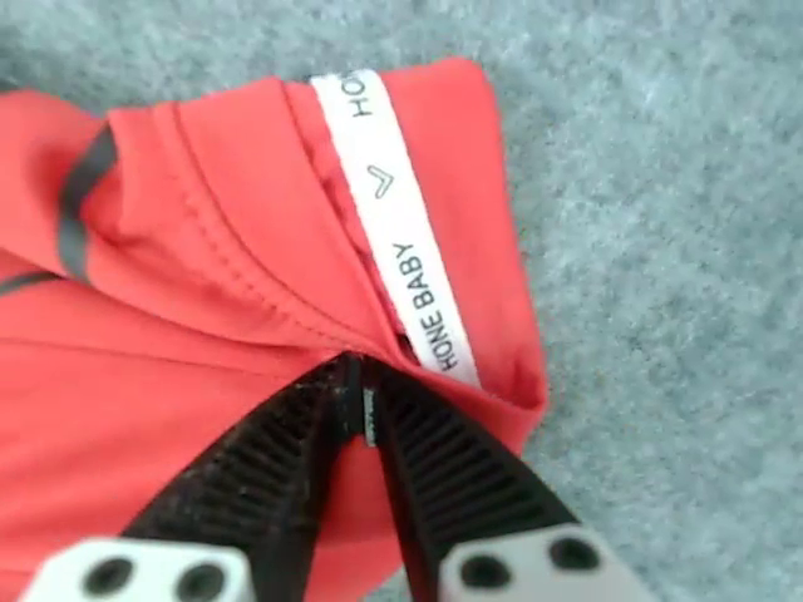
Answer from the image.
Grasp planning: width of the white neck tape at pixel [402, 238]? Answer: 1.2 cm
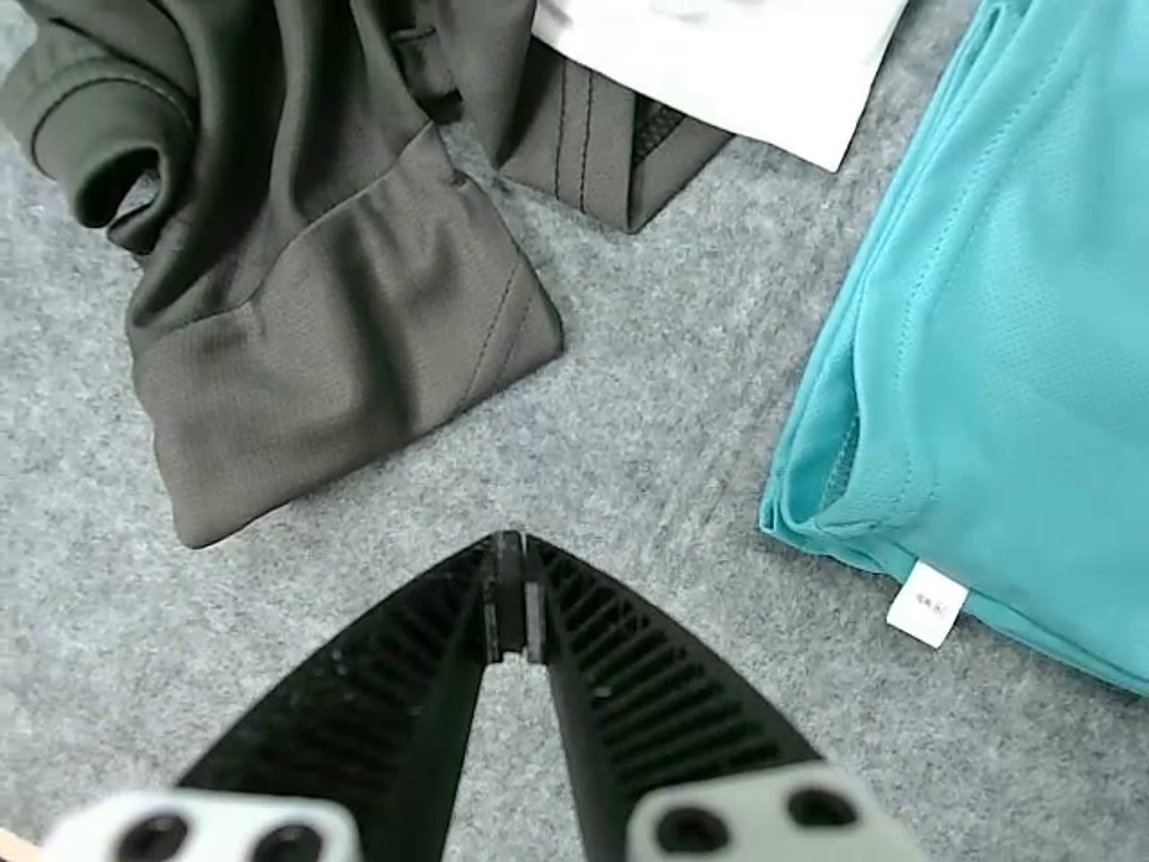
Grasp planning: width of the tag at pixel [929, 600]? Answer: 1.4 cm
